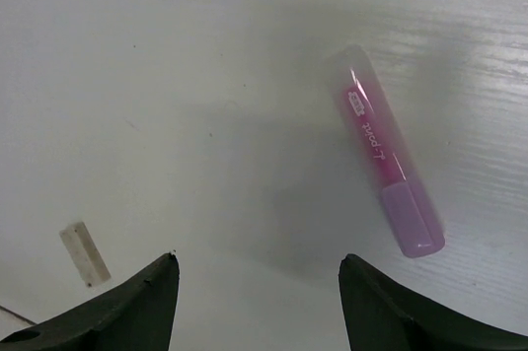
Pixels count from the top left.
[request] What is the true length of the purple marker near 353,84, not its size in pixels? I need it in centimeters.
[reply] 11.6 cm.
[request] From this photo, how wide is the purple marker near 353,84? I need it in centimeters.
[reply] 2.0 cm.
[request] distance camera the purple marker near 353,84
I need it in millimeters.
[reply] 206 mm.
